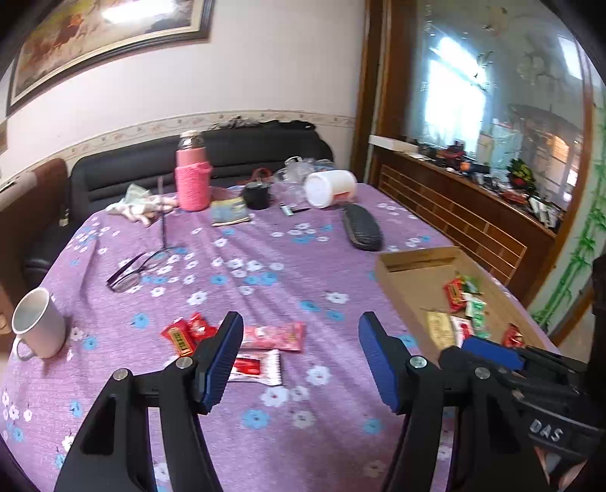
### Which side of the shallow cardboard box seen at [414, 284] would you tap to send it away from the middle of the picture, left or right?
Left

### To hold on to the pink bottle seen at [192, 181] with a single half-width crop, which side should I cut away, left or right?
Right

